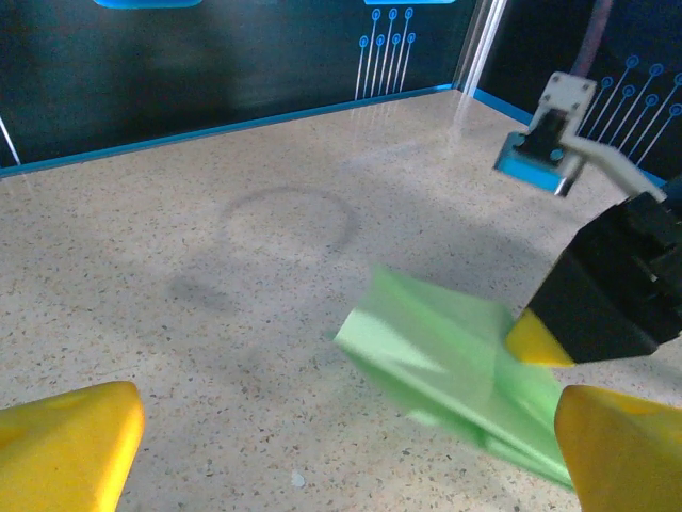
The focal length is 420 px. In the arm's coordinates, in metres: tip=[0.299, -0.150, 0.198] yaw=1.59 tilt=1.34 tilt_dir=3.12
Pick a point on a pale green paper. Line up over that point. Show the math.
Pale green paper: at (424, 340)
Spot straight below the gripper: below the image
Offset right in the image ≈ 0.060 m
Offset up in the image ≈ 0.105 m
Image right, in the arm's axes = (cos(yaw), sin(yaw)) = (cos(1.59), sin(1.59)) = (-0.019, 1.000)
Image up, in the arm's axes = (-sin(yaw), cos(yaw)) = (-1.000, -0.019)
Move = offset right * image right + offset up * image up = 0.060 * (-0.019, 1.000) + 0.105 * (-1.000, -0.019) = (-0.106, 0.058) m
Target = tip + move = (0.299, -0.150) + (-0.106, 0.058) = (0.193, -0.092) m
Length of the move = sqrt((-0.106)^2 + 0.058^2) = 0.121 m
Lined up to begin with (within 0.02 m)? 0.121 >= 0.02, so no
